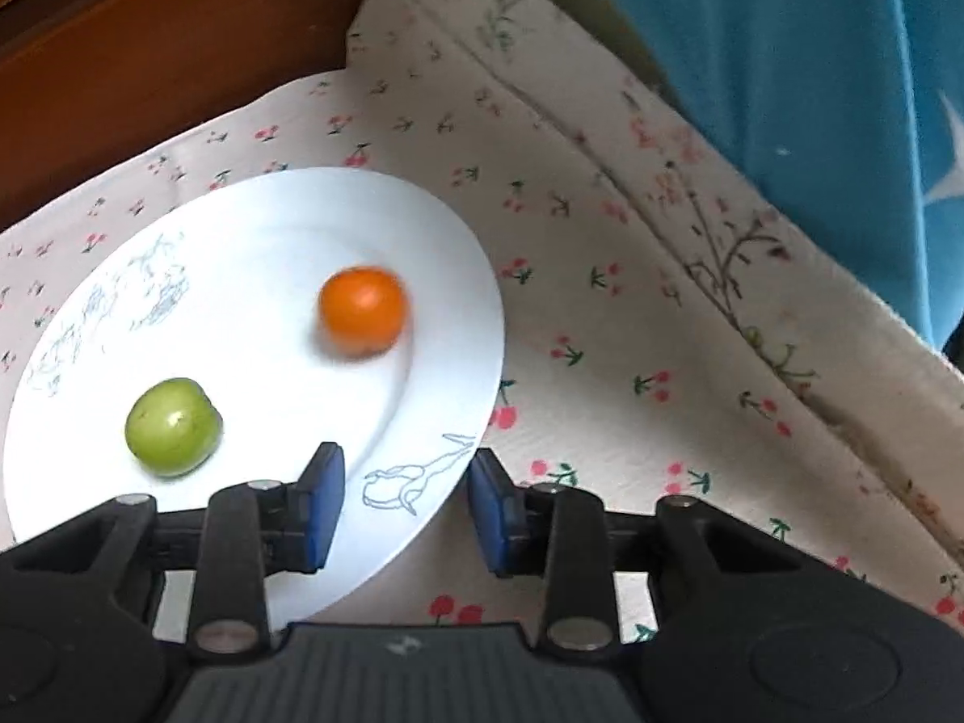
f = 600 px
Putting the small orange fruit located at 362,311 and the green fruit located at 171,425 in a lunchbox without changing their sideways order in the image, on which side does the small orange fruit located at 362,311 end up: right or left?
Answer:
right
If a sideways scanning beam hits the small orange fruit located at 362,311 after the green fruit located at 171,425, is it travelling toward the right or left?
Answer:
right
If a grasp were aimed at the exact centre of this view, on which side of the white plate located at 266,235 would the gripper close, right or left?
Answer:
right
